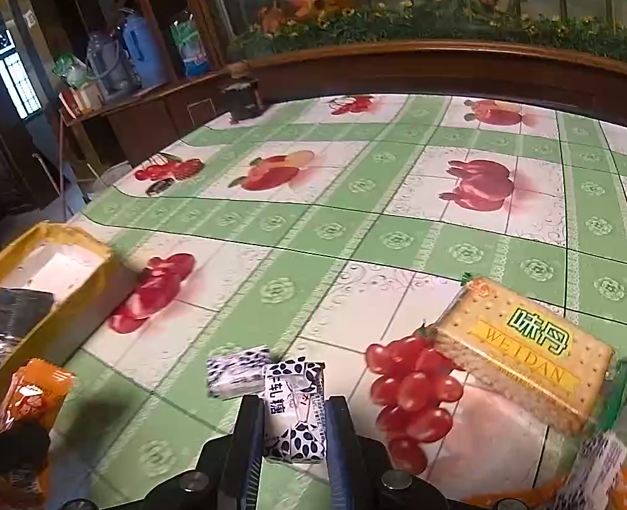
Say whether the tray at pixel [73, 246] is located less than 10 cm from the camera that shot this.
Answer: no
